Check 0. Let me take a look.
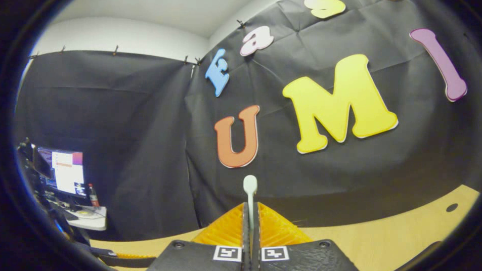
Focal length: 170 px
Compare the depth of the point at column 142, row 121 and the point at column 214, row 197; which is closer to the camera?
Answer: point at column 214, row 197
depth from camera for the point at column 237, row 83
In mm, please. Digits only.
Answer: 908
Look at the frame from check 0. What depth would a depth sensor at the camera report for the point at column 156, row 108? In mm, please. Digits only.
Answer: 1105
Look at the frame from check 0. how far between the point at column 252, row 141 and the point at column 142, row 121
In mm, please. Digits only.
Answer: 817
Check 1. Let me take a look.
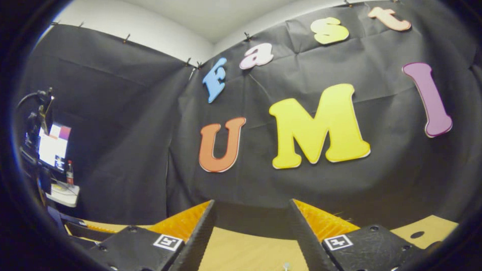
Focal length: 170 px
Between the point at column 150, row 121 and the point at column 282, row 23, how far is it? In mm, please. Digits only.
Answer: 1265
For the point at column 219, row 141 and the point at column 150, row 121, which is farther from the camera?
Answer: point at column 150, row 121
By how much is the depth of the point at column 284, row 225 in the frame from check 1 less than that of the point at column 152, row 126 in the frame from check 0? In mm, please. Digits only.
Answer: 541
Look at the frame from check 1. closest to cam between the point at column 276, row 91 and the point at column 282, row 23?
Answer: point at column 276, row 91
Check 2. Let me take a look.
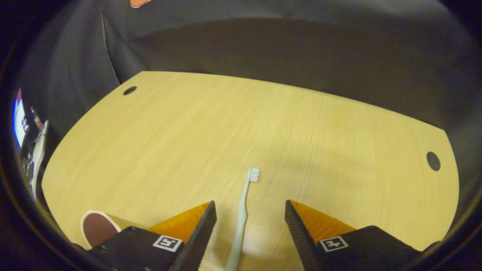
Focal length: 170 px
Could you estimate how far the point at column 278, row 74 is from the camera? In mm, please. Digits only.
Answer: 343
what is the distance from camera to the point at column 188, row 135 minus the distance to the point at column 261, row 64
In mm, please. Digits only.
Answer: -65
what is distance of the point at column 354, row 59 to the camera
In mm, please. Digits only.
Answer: 218
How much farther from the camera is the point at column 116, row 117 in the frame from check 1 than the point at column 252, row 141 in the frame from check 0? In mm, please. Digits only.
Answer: 133
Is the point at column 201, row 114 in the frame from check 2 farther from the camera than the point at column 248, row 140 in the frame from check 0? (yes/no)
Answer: no
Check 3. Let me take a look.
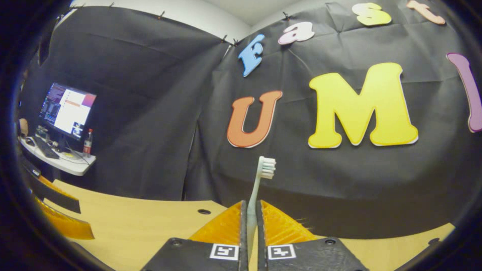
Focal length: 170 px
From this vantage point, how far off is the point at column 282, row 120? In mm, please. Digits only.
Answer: 648
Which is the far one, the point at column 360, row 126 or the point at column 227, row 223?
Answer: point at column 360, row 126
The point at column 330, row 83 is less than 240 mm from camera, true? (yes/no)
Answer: no
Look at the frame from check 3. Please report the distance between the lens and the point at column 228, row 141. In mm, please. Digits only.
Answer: 830
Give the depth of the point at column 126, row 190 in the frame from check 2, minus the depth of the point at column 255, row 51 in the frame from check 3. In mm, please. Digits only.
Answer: -836
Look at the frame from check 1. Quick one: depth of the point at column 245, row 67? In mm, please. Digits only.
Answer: 976
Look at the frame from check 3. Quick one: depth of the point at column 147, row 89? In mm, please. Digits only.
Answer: 947
